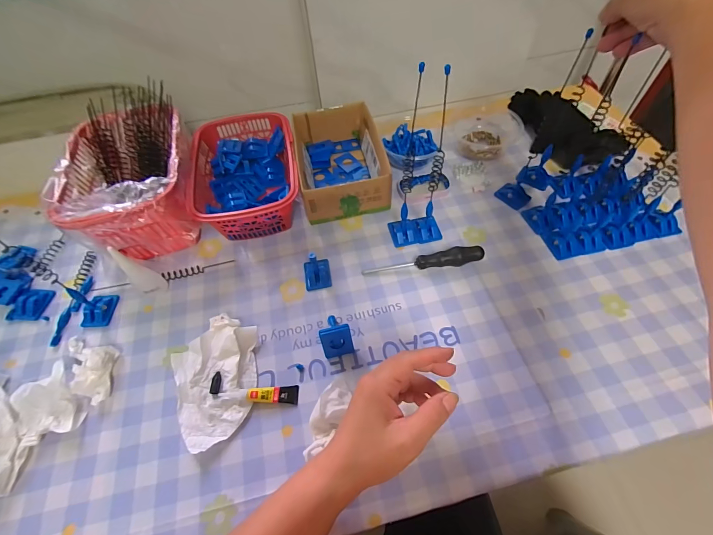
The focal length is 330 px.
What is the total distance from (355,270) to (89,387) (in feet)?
1.107

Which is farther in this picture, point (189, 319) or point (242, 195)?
point (242, 195)

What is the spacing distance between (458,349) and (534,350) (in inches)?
3.32

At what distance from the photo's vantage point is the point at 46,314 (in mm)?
439

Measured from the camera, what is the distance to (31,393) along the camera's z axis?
0.372 meters

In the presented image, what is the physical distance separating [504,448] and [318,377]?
20.5 cm

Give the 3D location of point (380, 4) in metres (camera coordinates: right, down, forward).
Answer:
(0.035, -0.383, 0.485)

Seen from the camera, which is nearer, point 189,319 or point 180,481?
point 180,481

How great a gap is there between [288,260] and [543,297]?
33.8 centimetres

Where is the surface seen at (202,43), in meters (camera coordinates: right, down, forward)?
(-0.273, -0.396, 0.588)

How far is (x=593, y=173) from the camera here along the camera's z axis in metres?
0.496

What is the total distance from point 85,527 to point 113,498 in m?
0.031

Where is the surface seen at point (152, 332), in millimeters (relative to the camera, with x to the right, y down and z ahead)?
(-259, 82, 422)

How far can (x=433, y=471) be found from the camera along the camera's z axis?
32.3cm

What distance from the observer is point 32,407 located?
36.5 cm

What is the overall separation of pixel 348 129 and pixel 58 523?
0.608 meters

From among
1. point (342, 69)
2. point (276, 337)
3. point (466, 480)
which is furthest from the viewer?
point (342, 69)

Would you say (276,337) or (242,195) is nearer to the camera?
(276,337)

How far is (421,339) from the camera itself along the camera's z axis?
397 mm

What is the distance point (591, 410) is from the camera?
344mm

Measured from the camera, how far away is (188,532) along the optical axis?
30.8 cm

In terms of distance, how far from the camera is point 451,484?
1.043 ft

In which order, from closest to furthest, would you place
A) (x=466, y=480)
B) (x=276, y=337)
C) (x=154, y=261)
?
1. (x=466, y=480)
2. (x=276, y=337)
3. (x=154, y=261)
